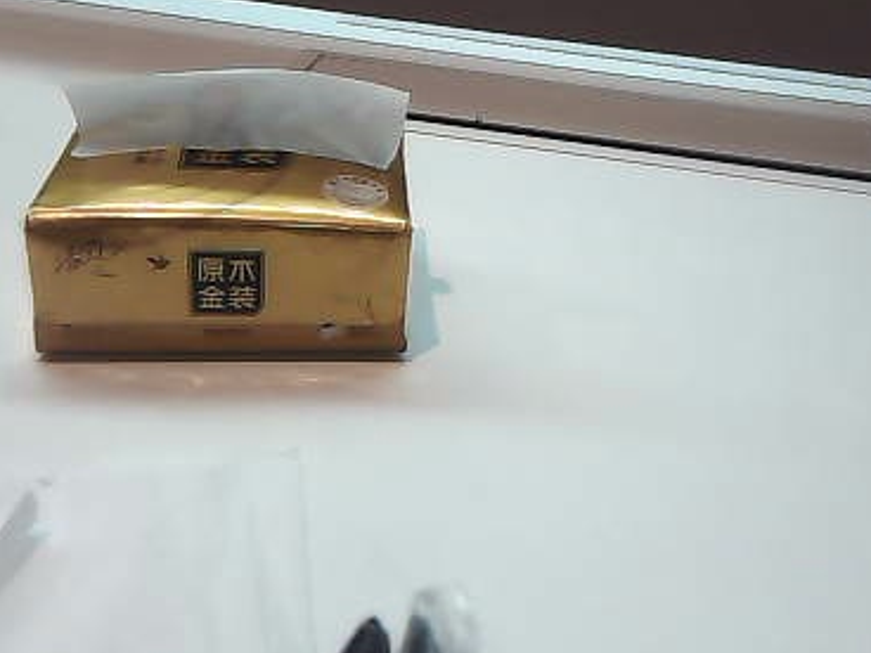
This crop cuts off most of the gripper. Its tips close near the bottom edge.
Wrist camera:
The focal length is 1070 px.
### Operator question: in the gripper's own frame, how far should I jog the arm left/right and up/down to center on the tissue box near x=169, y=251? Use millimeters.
It's 115 mm left and 130 mm down in the gripper's frame.

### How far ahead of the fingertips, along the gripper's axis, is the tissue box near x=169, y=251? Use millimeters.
256 mm or so.

